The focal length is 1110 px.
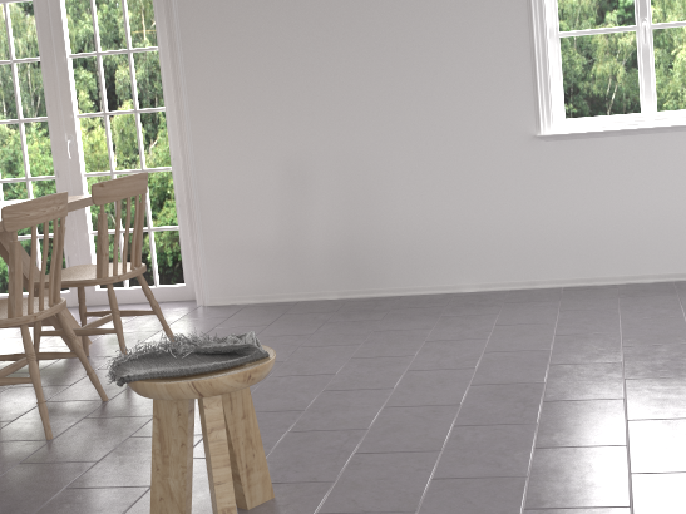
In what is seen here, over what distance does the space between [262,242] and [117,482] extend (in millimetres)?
2874

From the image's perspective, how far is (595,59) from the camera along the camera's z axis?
6095 mm

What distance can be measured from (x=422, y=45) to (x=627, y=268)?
1680mm

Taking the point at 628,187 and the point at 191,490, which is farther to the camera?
the point at 628,187

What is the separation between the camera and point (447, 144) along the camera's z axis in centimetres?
616

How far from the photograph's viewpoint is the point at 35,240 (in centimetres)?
435

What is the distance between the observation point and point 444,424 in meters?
3.98

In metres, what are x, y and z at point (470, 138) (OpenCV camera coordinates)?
(0.71, -0.66, 6.12)

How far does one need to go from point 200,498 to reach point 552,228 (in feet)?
10.4

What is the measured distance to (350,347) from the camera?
5256 millimetres

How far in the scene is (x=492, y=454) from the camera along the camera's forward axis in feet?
11.9

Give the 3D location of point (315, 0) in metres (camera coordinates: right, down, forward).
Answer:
(-0.15, -1.43, 6.19)

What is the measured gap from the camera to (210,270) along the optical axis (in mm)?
6611

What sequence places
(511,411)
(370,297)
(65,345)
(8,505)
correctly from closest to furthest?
1. (8,505)
2. (511,411)
3. (65,345)
4. (370,297)

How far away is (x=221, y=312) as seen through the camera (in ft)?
21.0

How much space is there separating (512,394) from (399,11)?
2652mm

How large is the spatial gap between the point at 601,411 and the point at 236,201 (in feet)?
10.2

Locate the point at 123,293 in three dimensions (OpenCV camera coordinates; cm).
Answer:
(-134, 22, 698)

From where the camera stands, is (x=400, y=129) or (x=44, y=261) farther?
(x=400, y=129)

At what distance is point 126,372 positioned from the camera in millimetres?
3192

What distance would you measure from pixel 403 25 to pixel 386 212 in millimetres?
1051

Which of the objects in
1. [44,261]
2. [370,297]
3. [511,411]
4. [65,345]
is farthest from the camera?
[370,297]

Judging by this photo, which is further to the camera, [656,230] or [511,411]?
[656,230]
